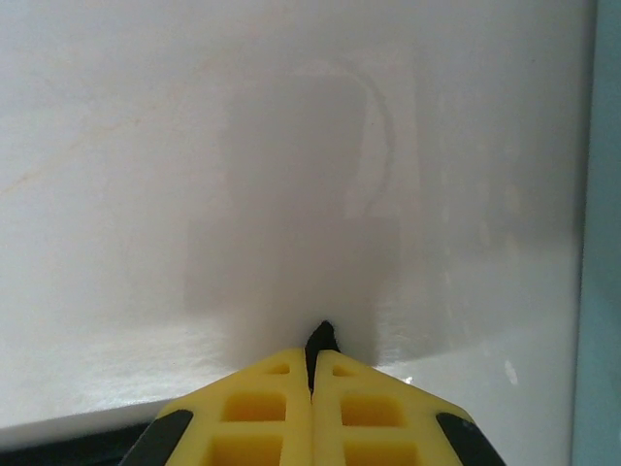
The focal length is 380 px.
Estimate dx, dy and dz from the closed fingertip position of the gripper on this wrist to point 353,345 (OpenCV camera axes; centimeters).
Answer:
(1.0, -0.6, 0.1)

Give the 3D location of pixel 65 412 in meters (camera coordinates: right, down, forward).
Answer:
(-0.062, 0.046, 0.096)

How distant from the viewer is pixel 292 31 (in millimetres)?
76

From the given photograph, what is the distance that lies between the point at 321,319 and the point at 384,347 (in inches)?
0.70

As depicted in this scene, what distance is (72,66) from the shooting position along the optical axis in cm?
7.6

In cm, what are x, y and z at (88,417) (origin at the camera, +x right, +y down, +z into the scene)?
(-5.7, 4.8, 9.7)

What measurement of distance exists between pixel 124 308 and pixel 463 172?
0.276 ft

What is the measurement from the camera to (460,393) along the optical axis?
10.0 centimetres

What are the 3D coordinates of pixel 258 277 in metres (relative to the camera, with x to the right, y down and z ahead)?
(-0.012, 0.010, 0.089)

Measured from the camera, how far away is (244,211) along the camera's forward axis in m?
0.09

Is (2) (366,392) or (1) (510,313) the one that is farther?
(1) (510,313)

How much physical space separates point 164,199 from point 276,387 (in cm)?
4.6

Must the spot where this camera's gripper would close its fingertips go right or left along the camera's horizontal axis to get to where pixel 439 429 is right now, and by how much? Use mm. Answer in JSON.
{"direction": "right", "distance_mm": 19}

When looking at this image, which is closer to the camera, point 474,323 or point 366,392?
point 366,392

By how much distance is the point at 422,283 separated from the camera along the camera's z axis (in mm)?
91

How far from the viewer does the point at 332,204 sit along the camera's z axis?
8.5 centimetres

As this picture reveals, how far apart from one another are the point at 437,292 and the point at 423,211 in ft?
0.07

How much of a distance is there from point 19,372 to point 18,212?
0.04 meters

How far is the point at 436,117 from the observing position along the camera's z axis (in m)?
0.08

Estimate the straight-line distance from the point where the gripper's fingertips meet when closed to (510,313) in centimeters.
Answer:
5.1

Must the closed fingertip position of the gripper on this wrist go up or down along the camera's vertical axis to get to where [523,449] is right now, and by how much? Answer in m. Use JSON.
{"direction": "down", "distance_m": 0.027}

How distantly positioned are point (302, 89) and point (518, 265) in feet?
0.21

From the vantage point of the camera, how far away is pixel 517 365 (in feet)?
0.32

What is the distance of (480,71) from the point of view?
7.9 centimetres
